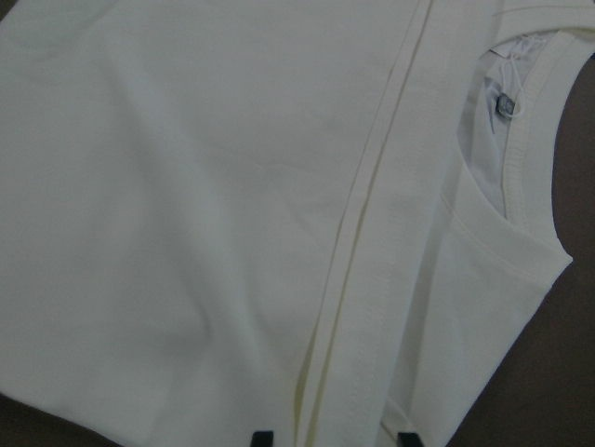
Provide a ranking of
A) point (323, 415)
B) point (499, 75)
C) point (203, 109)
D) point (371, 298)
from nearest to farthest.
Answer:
point (323, 415), point (371, 298), point (203, 109), point (499, 75)

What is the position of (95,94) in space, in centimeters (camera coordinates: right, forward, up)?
(-11.5, 24.3, 7.2)

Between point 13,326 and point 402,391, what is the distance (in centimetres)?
18.5

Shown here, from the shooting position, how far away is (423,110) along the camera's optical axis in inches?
10.02

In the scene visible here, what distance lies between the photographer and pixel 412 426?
7.79 inches

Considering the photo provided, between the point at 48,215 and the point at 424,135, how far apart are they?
0.681ft

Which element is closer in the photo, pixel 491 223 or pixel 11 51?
pixel 491 223

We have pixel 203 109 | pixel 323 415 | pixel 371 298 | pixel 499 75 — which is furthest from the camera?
pixel 499 75

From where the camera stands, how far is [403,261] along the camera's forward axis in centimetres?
22.2

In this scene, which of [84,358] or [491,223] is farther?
[491,223]

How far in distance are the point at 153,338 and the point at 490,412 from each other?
0.16m

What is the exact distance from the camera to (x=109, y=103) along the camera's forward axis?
0.790 feet

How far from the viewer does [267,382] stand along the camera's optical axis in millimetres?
198

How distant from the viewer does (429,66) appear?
0.27m

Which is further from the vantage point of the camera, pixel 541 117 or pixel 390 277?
pixel 541 117

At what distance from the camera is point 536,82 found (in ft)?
0.88

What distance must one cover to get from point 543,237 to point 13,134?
29.4 centimetres

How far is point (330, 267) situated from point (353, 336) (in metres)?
0.04

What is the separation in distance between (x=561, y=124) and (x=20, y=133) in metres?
0.31

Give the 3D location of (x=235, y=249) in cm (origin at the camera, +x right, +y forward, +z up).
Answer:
(-3.2, 21.6, -1.4)

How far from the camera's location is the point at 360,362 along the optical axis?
202 mm

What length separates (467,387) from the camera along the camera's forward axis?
0.671 ft

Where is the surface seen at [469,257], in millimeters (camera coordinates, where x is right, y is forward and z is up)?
(89, 226, -19)
